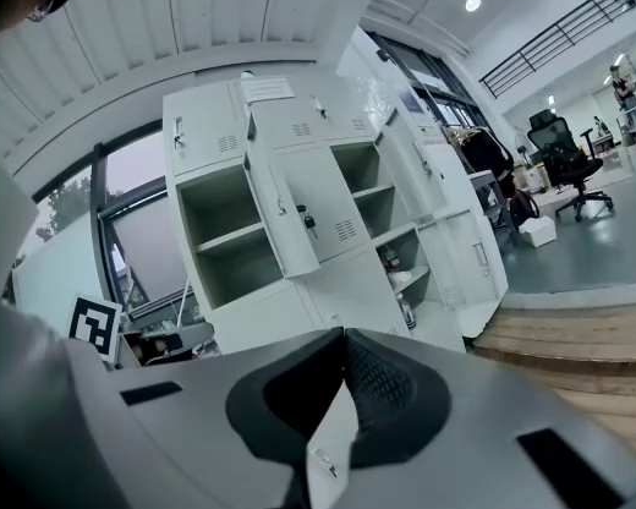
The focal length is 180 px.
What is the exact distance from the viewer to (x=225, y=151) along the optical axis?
22.74 inches

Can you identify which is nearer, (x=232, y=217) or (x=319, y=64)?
(x=232, y=217)

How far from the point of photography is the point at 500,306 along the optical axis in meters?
0.882

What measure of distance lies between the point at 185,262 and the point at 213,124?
0.522 metres

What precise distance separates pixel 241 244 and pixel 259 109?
0.571 m

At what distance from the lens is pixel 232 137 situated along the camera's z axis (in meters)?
0.590

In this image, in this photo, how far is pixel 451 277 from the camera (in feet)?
2.378

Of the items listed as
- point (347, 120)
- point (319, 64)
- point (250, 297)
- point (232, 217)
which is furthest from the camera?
point (319, 64)

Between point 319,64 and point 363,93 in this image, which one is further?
point 319,64

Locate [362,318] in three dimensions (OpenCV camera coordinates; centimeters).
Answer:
(14.7, 21.9, 60.1)

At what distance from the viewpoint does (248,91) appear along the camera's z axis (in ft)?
2.055

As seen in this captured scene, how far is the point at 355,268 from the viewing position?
61.8cm

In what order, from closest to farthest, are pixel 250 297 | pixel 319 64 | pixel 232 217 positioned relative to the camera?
1. pixel 250 297
2. pixel 232 217
3. pixel 319 64

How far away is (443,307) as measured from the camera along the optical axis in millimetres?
845

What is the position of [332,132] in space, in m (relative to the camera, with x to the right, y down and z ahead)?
(0.050, -0.528, 0.701)

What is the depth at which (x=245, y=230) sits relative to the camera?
2.056 ft

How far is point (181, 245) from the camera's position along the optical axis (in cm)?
51.7

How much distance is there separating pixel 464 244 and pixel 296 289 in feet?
2.257

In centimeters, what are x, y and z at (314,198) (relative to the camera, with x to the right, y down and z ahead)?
(-1.3, -19.2, 62.1)

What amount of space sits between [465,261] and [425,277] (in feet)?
0.857

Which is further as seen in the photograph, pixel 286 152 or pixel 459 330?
pixel 459 330

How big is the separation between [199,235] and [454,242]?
109.6 centimetres

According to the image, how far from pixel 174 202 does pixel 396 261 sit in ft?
3.391
